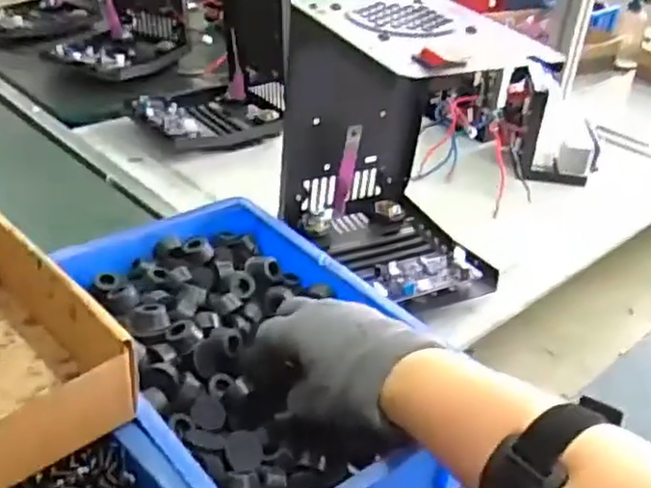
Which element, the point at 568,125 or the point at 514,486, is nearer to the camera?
the point at 514,486

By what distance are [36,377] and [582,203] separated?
0.696 meters

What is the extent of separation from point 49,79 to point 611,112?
1.021 meters

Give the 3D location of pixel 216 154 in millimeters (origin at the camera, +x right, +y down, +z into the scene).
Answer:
(-142, -116, 933)

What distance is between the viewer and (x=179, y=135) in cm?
91.6

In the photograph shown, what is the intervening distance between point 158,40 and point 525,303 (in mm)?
812

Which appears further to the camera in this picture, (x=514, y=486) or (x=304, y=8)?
(x=304, y=8)

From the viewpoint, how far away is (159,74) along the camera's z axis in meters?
1.197

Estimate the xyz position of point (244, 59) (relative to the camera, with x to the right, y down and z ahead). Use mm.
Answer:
(-118, -267, 1041)

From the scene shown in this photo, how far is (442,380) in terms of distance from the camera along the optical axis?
36.7 centimetres

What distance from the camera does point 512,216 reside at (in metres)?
0.838

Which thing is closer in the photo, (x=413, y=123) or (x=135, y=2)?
(x=413, y=123)

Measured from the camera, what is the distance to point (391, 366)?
0.394 metres

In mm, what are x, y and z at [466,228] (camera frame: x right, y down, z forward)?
(168, -19, 851)

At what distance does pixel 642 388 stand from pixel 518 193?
0.328 m

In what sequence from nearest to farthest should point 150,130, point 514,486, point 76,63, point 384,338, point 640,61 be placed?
point 514,486 < point 384,338 < point 150,130 < point 76,63 < point 640,61

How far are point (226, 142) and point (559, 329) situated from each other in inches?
18.70

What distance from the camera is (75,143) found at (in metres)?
0.909

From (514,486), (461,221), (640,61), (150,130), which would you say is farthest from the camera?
(640,61)

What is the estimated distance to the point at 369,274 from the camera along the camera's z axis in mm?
664

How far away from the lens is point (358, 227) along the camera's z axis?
0.773 metres

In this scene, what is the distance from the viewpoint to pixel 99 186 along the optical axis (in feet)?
2.763

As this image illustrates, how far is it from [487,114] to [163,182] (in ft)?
1.504
